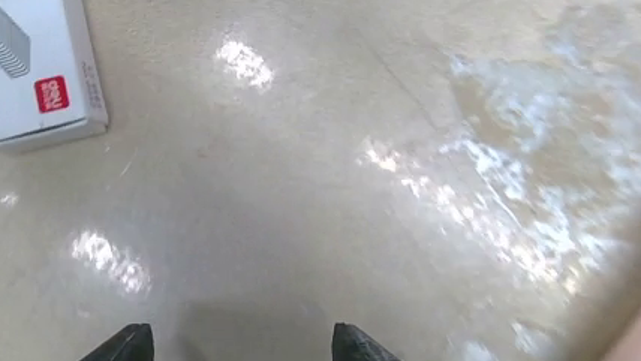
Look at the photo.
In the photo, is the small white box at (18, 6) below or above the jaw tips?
above
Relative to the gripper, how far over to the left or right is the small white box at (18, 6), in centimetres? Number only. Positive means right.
-5.7
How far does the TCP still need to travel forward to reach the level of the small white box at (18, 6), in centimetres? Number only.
6.6
